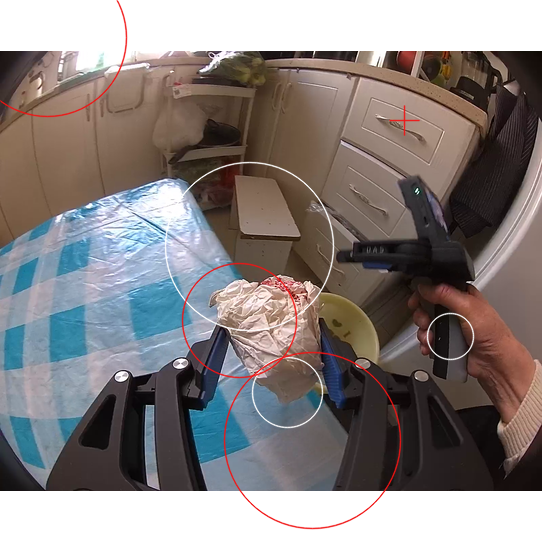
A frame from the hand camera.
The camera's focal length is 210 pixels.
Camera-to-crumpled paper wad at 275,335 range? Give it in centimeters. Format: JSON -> {"result_cm": 9.2}
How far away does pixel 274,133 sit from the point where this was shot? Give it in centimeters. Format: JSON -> {"result_cm": 71.7}
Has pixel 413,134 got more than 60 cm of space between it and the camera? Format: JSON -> {"result": false}
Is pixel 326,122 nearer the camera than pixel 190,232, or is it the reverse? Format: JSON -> {"result": "pixel 190,232"}
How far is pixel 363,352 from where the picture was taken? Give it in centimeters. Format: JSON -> {"result_cm": 40.5}
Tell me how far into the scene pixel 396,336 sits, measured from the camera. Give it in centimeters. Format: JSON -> {"result_cm": 57.3}
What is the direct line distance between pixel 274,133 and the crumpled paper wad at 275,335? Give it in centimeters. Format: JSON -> {"result_cm": 85.8}
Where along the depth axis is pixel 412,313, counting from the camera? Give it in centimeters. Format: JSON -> {"result_cm": 81.2}
